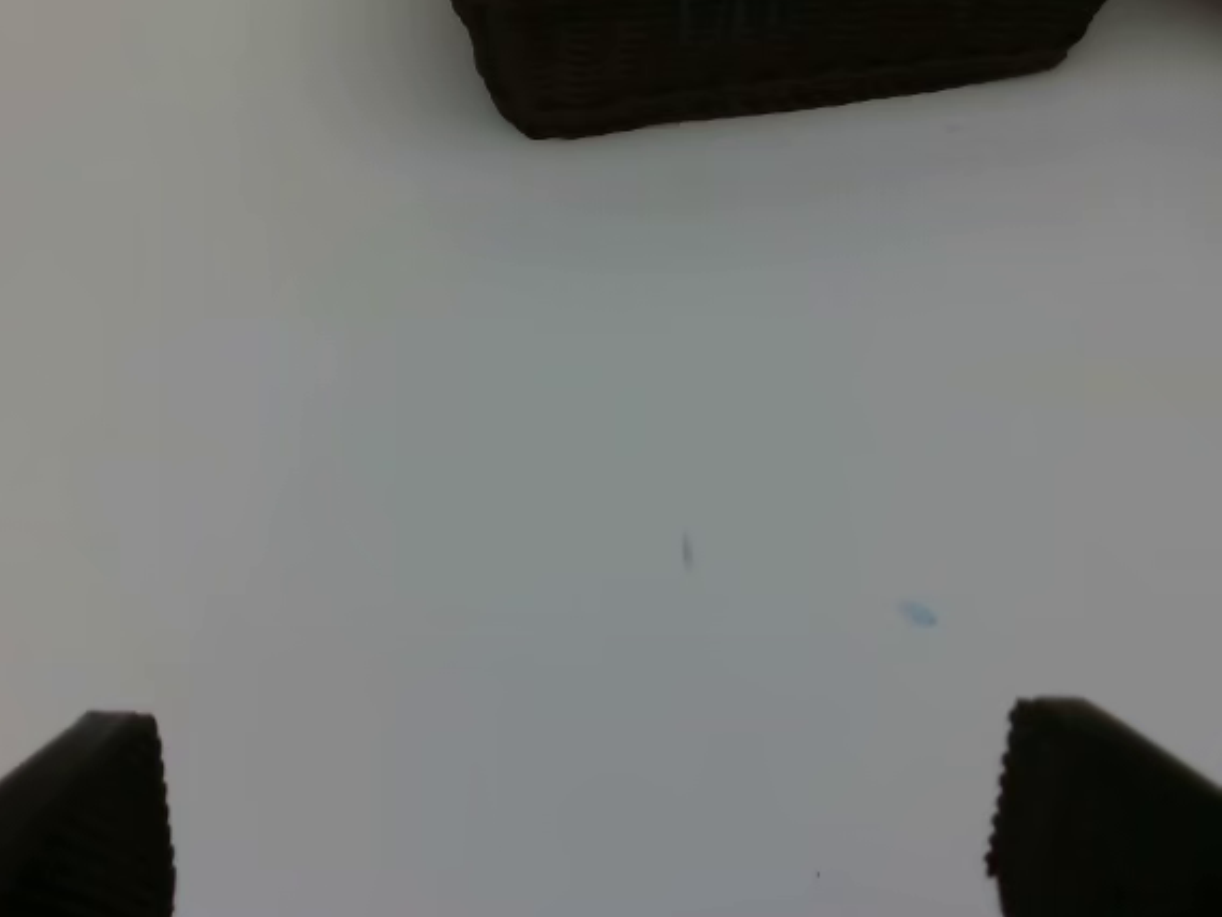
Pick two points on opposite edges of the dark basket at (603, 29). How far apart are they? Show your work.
Real size ≈ 22.5 cm
Opposite edges: (465, 21), (1087, 21)
Size in pixels = 1087 - 465 = 622 px
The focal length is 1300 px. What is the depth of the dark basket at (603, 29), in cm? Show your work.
Distance from the camera = focal length × real size / size in pixels = 1300 × 22.5 / 622 = 47.0 cm
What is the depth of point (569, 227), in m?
0.47
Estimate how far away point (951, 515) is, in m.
0.39
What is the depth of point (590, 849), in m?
0.33
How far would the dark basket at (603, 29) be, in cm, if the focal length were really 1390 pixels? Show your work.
Distance from the camera = focal length × real size / size in pixels = 1390 × 22.5 / 622 = 50.3 cm
